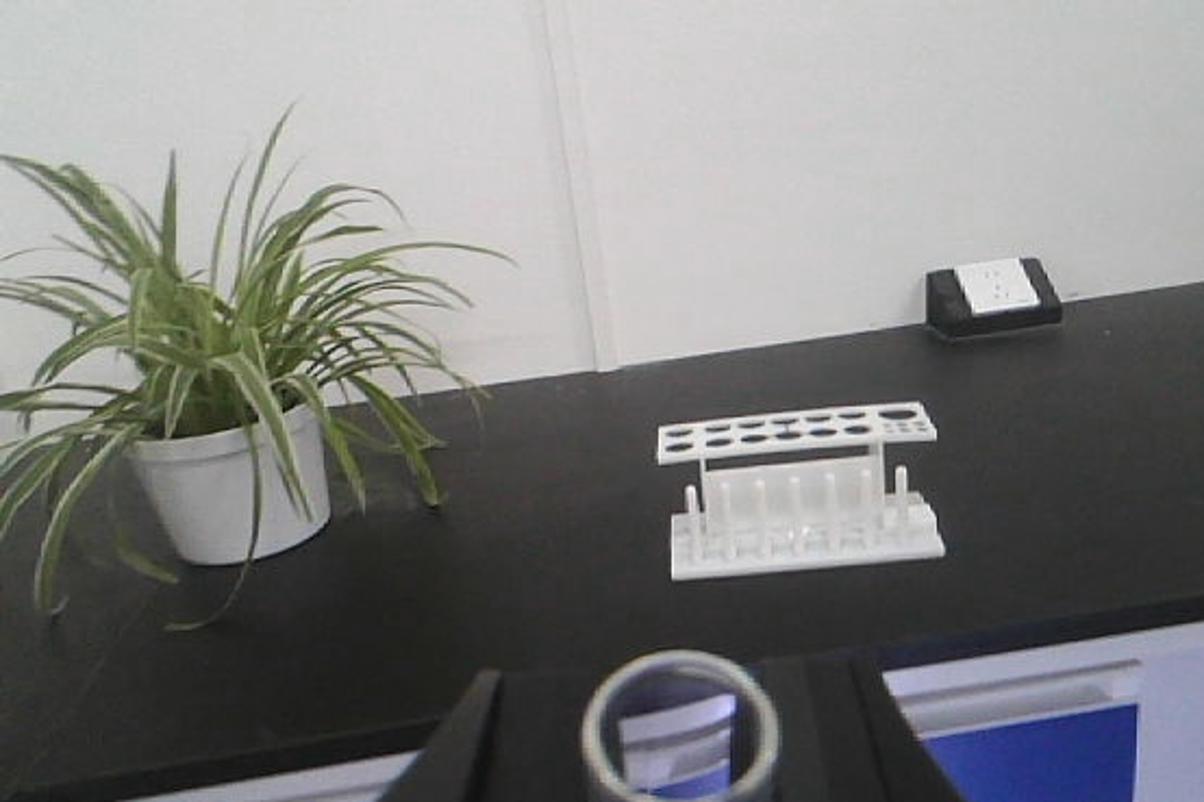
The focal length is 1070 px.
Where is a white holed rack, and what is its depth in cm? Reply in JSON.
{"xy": [818, 509], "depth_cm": 89.2}
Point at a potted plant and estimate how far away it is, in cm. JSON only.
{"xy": [240, 348], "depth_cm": 90.0}
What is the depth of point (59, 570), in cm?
100.4
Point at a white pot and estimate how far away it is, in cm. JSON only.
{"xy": [201, 483], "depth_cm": 92.9}
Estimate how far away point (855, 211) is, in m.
1.373
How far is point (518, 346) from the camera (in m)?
1.387
